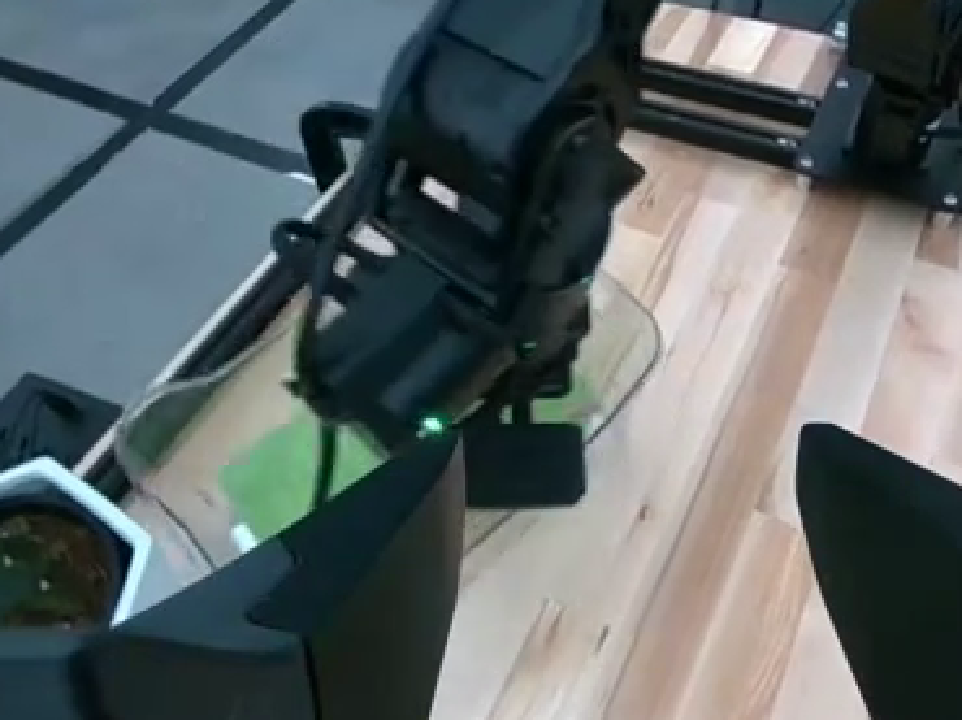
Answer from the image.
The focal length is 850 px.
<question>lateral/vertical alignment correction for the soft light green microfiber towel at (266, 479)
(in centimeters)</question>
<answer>That's 18.2 cm to the left and 21.0 cm down.</answer>
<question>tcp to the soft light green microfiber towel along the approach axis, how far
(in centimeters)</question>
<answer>34.7 cm forward.</answer>
